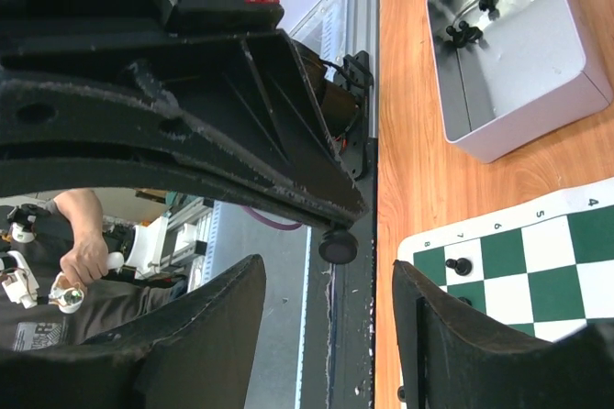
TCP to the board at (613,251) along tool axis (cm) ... 6.8
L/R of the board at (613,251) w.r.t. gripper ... right
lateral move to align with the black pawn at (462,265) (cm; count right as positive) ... +10.9
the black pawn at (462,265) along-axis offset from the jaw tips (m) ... 0.106
